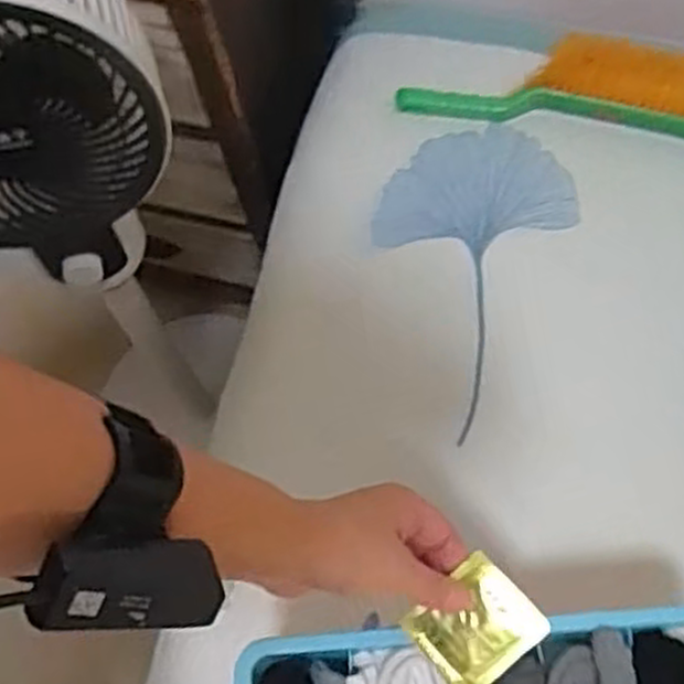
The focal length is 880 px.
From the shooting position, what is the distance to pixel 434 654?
0.49 m

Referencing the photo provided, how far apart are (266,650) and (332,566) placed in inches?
3.95

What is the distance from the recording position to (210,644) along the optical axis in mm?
725

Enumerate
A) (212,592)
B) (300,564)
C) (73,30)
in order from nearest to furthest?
(212,592) < (300,564) < (73,30)

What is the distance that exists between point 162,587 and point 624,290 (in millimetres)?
557

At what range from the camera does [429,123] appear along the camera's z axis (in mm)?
834

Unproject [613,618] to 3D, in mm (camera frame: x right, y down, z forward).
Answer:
(166, 168, 517)

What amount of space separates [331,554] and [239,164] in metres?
0.55

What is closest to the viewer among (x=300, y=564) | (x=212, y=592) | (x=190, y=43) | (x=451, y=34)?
(x=212, y=592)

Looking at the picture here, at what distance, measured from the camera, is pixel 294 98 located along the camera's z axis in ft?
3.10

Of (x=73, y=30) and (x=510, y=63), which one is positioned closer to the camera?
(x=73, y=30)

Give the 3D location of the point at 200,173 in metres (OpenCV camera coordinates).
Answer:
(-0.145, -0.173, 0.941)

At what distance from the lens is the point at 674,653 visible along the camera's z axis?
51.7 centimetres

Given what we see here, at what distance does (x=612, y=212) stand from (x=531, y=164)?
8.8 cm

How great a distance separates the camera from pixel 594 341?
0.79 m

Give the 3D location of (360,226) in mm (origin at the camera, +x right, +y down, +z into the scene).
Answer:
(18, -106, 819)

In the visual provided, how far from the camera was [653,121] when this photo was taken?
0.79 metres

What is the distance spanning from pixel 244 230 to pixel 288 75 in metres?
0.21

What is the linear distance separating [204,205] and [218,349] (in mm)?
335

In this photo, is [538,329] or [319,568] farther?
[538,329]

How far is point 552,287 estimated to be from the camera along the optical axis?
31.33 inches

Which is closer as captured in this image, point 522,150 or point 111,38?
point 111,38

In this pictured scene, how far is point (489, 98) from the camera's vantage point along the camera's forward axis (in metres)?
0.82
